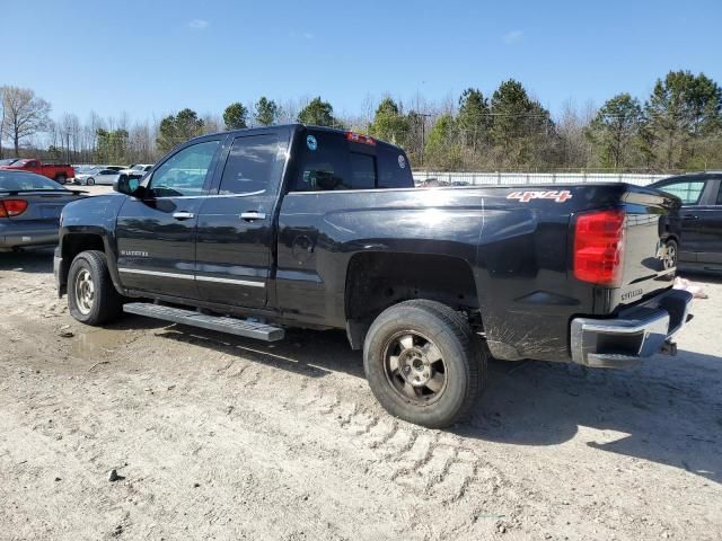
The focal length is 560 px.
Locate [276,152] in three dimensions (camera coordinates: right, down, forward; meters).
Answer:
(-0.67, -0.94, 4.46)

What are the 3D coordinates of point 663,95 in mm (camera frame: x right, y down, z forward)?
(26516, -15357, 48906)

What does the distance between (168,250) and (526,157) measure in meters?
53.5

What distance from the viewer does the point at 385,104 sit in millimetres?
57594

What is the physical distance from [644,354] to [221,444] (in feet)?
8.24

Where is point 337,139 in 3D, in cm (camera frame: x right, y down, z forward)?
(-20, -113, 480)

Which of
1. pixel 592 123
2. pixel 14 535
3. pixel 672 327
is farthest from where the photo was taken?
pixel 592 123

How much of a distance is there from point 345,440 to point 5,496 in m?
1.86

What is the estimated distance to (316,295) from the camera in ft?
13.4

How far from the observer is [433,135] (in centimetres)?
5703

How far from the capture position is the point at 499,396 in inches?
165

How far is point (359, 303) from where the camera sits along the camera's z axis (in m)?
4.08

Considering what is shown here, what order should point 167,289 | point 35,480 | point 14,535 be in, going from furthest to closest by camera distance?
point 167,289, point 35,480, point 14,535

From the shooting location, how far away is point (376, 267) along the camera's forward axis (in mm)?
4000

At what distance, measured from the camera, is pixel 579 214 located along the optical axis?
296 centimetres

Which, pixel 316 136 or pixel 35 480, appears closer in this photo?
pixel 35 480

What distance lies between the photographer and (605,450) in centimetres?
339

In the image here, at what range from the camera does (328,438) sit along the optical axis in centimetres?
353

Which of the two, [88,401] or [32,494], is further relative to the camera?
[88,401]

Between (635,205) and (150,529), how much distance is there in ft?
9.93

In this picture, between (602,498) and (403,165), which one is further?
(403,165)

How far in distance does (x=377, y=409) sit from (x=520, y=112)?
179ft

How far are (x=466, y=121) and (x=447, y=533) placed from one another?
57.1 metres
